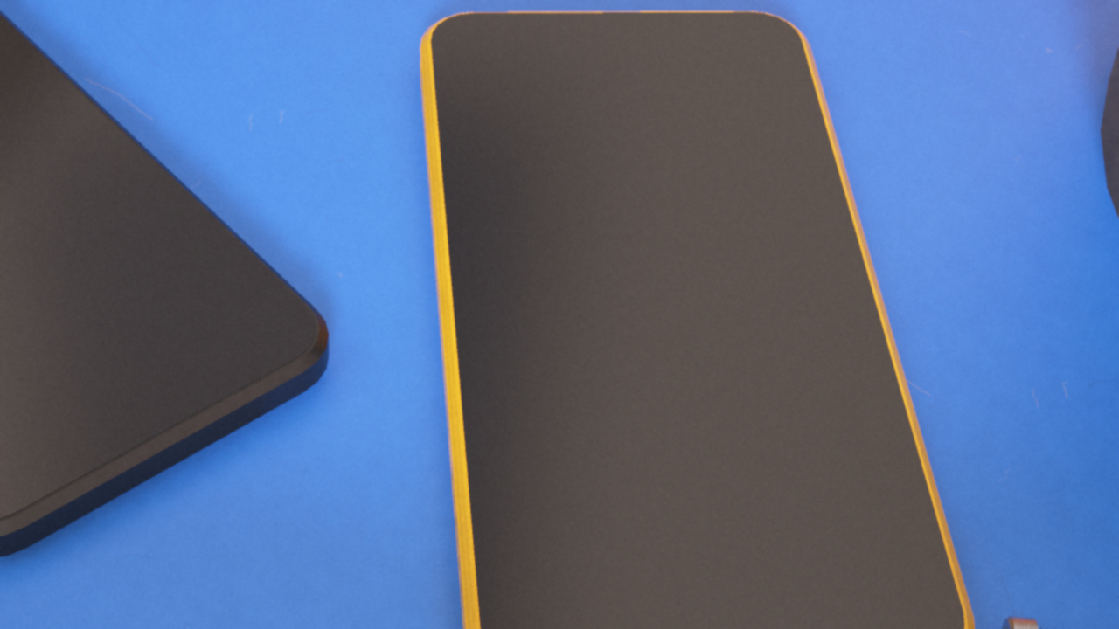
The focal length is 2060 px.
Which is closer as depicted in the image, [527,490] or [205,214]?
[527,490]

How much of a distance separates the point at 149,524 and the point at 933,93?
0.597ft

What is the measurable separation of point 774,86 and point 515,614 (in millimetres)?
135

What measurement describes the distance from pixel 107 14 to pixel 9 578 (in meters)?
0.139

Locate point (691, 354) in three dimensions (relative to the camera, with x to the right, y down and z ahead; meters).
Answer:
(0.022, 0.007, 0.346)

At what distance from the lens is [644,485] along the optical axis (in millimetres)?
325

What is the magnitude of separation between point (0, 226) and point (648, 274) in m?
0.112

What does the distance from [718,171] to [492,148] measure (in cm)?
4.2

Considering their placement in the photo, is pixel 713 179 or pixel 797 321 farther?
pixel 713 179

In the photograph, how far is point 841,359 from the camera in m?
0.347

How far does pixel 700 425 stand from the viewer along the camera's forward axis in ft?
1.098

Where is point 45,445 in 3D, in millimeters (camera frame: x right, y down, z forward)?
(-80, 21, 322)

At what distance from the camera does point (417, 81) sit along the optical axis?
1.322 feet

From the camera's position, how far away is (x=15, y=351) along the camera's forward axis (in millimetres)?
335

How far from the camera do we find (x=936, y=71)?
41.7 cm

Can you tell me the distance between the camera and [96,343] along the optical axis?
338 millimetres

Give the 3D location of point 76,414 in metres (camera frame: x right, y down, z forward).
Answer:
(-0.077, 0.016, 0.327)

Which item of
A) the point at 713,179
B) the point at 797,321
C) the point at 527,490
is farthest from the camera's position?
the point at 713,179

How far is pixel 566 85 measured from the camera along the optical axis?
15.45 inches

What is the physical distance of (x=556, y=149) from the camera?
0.379 m

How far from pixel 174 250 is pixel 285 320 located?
25 millimetres

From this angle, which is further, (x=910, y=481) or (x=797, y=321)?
(x=797, y=321)

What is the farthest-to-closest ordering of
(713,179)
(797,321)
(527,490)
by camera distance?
(713,179) > (797,321) > (527,490)
